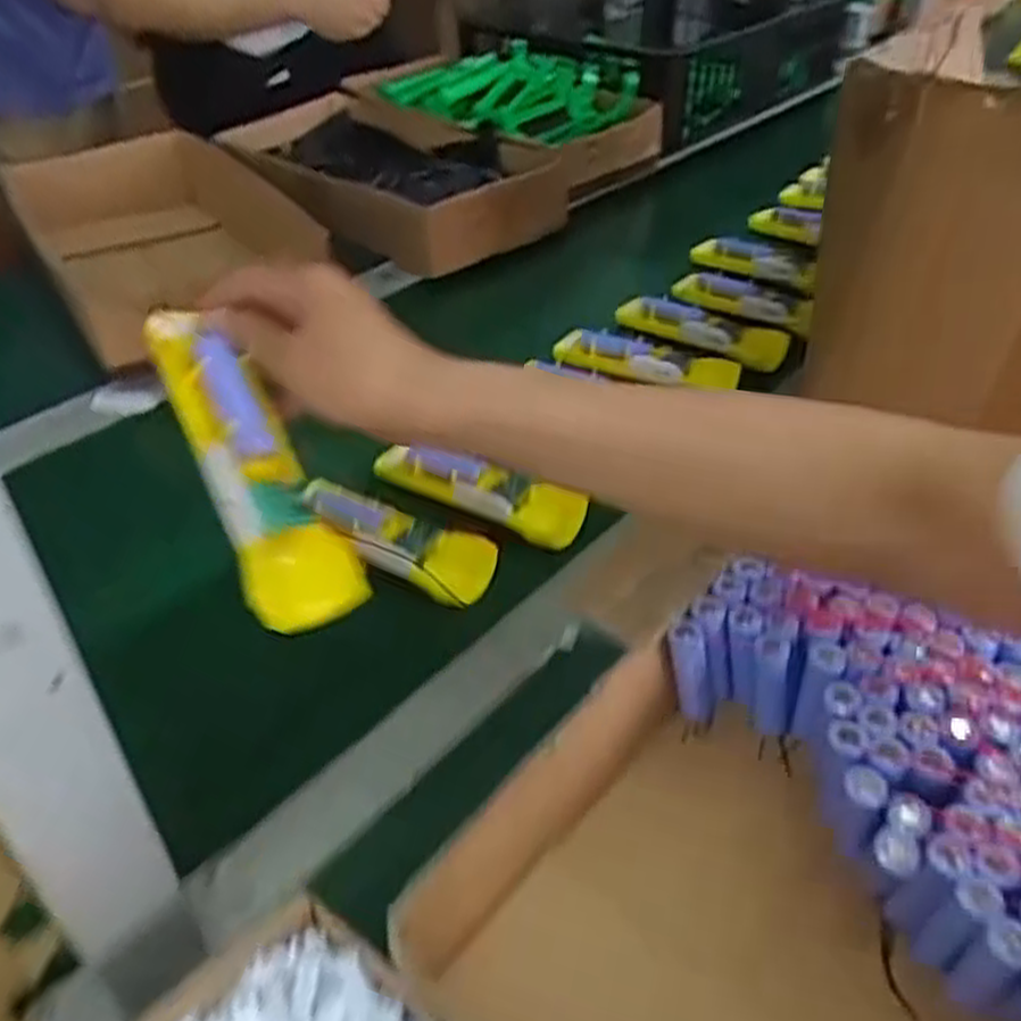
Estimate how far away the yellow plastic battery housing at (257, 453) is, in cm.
41.5
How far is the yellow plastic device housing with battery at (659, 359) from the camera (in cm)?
76.4
